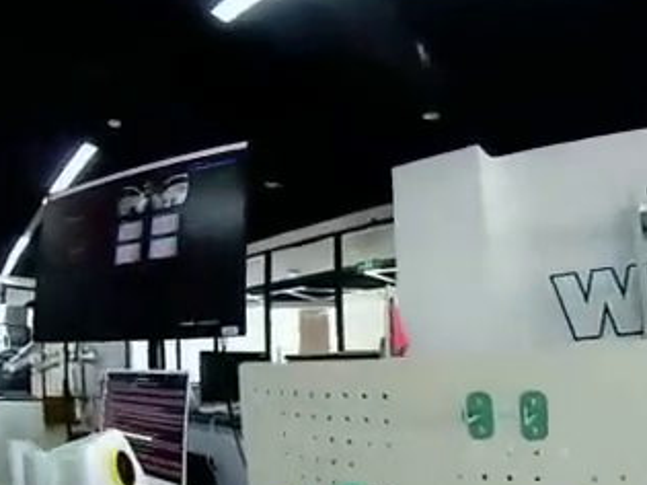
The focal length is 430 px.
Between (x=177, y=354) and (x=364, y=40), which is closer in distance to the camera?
(x=364, y=40)

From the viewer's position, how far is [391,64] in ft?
8.423

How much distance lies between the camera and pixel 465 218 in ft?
9.241

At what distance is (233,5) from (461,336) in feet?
7.567

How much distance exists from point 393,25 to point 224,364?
7.847ft

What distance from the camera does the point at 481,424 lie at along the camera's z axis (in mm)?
344

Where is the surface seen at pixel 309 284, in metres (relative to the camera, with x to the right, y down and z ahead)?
(-0.155, 0.442, 4.619)

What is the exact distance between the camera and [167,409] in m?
0.784

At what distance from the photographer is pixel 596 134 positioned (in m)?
2.629

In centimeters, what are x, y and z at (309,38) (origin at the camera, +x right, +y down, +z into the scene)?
(-13.8, -121.1, 239.3)

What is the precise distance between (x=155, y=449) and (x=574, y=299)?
2.561m

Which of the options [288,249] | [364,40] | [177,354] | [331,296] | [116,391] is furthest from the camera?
[177,354]

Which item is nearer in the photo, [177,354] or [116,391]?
[116,391]

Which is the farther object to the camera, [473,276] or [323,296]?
[323,296]

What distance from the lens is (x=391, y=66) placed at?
259.0 centimetres

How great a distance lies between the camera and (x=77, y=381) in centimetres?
397.1

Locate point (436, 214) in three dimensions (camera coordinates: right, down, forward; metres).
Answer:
(0.783, -0.201, 2.971)

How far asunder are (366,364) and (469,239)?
250.3 centimetres

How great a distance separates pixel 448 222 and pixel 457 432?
2659mm

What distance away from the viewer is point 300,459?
0.478m

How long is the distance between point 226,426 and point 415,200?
2044 mm

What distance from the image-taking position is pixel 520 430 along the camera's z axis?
1.045 ft

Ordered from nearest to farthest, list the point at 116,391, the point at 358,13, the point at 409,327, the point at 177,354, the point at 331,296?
1. the point at 116,391
2. the point at 358,13
3. the point at 409,327
4. the point at 331,296
5. the point at 177,354
